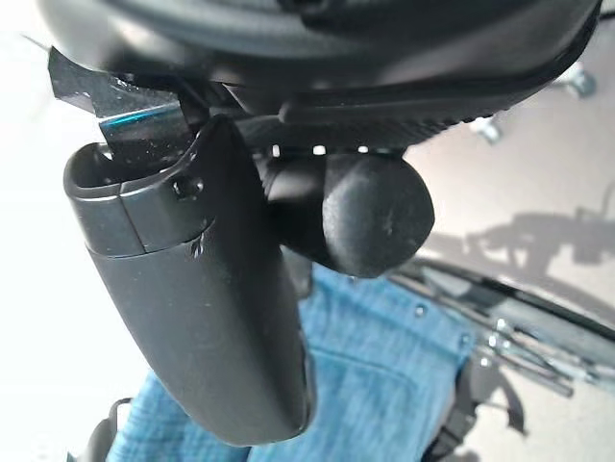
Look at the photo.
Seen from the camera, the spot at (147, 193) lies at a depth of five centimetres.
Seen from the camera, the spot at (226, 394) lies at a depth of eight centimetres.
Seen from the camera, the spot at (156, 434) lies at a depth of sixteen centimetres.
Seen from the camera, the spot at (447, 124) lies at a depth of six centimetres.
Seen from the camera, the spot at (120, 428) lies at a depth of seventeen centimetres.
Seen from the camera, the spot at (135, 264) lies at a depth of six centimetres.
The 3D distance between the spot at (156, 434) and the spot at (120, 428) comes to three centimetres.
